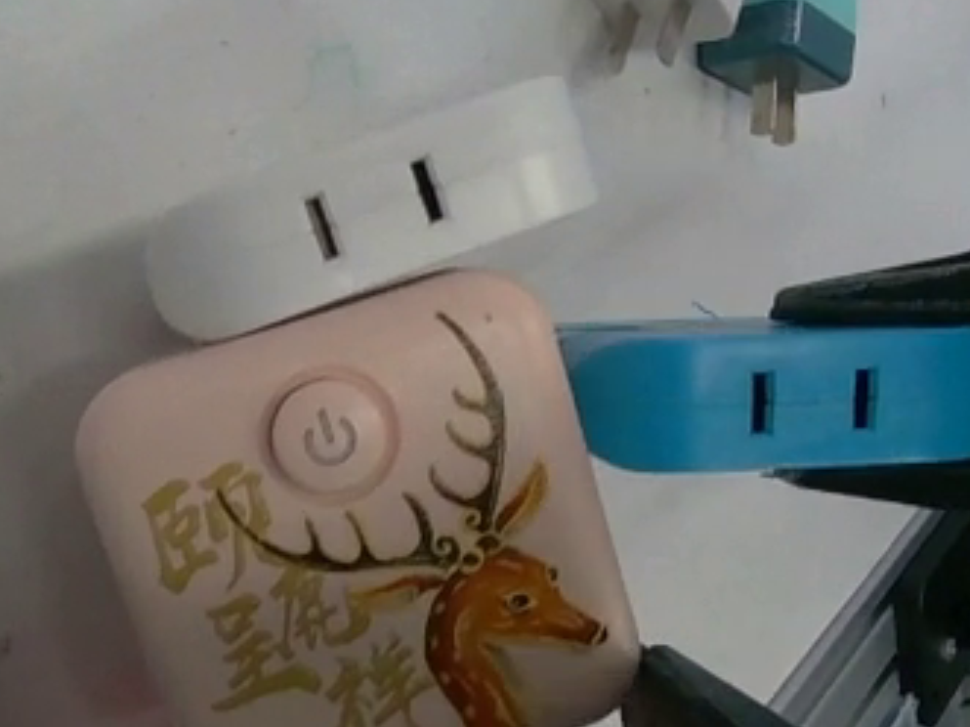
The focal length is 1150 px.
Question: Turning the picture 90 degrees clockwise into portrait, which half would hold the blue cube socket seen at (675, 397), the bottom or top?
A) top B) bottom
Answer: B

Question: To make 'the teal plug is ___ the camera than the blue cube socket' true, which would you put in the blank, farther from or closer to?
A) farther from B) closer to
Answer: A

Question: Looking from the camera, should the label 'the white adapter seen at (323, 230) is on the right of the blue cube socket' be rejected?
A) no B) yes
Answer: B

Question: Suppose the white adapter and the teal plug switched positions. On which side of the white adapter would the teal plug then be, right or left?
A) right B) left
Answer: B

Question: If a depth cutoff kept only the closer of the teal plug and the blue cube socket, would the teal plug be cut out?
A) no B) yes
Answer: B

Question: Suppose two grippers wait at opposite side edges of the image. Which one, left or right, has the longer reach to the teal plug?
A) left B) right
Answer: A

